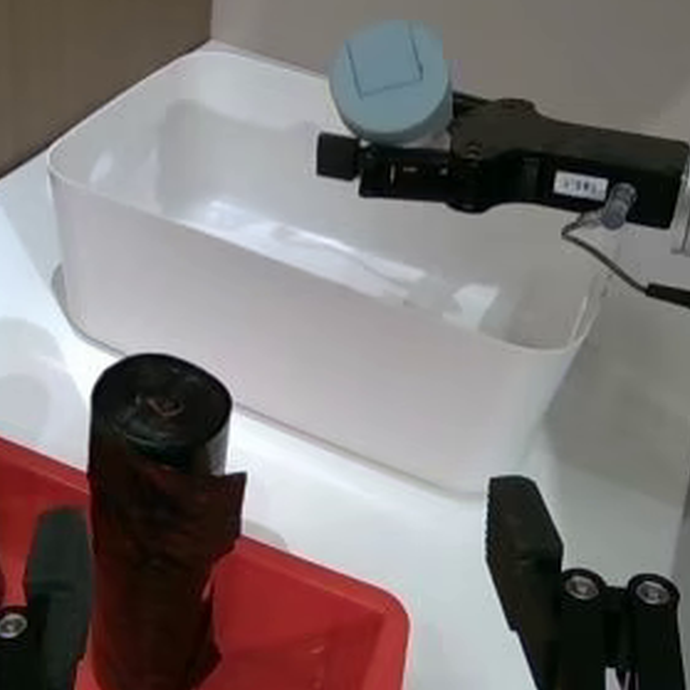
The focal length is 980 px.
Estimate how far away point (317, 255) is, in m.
0.653
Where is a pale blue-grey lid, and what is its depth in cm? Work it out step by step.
Location: (389, 75)
Endpoints: (372, 25), (410, 140)
Apparent size = sqrt((410 - 372)^2 + (140 - 25)^2) = 121 px
Physical size ≈ 5.2 cm
Depth = focal length * physical size / apparent size = 980 * 5.2 / 121 = 42.1 cm
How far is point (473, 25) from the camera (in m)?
0.782
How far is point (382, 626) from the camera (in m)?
0.358
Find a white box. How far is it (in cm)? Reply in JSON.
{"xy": [401, 330], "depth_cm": 44.0}
